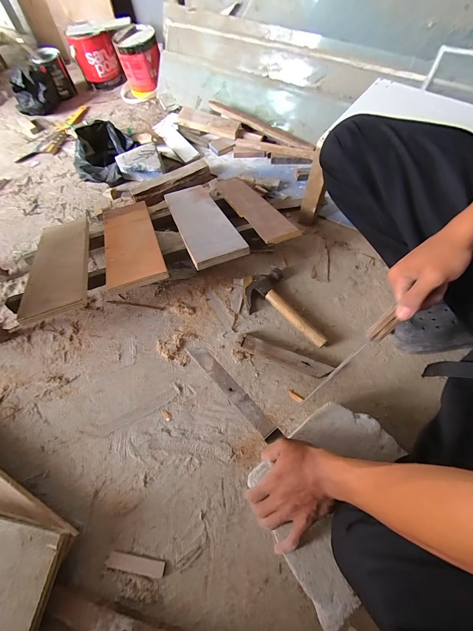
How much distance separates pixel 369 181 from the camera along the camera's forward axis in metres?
0.400

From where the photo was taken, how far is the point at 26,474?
47.4cm

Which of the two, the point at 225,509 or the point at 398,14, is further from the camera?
the point at 398,14

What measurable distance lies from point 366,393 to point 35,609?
624 mm

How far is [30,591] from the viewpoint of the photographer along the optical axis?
372mm

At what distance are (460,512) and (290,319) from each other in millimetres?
422

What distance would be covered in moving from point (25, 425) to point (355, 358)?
0.686 metres

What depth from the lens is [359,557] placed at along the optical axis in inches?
10.34

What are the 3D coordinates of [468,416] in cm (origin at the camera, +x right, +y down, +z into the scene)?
(29.8, 12.9, 33.0)

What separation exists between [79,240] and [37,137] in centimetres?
63.2

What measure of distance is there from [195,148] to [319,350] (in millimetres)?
761

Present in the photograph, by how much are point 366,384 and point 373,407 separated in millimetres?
44

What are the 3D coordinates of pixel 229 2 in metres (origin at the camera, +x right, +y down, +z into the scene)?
(-0.021, -0.979, 0.805)

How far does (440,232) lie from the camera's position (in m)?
0.319

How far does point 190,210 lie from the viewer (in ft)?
2.108

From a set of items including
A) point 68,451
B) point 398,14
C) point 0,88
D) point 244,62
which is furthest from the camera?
point 0,88

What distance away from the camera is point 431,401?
1.667 feet

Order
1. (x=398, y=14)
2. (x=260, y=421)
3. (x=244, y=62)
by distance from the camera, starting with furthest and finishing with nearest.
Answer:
(x=244, y=62) → (x=398, y=14) → (x=260, y=421)

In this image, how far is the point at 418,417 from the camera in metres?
0.496

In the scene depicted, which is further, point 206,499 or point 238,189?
point 238,189

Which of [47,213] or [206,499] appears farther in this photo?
[47,213]

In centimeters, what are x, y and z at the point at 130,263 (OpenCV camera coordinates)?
(-20.9, -10.2, 50.9)

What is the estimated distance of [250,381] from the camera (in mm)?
538
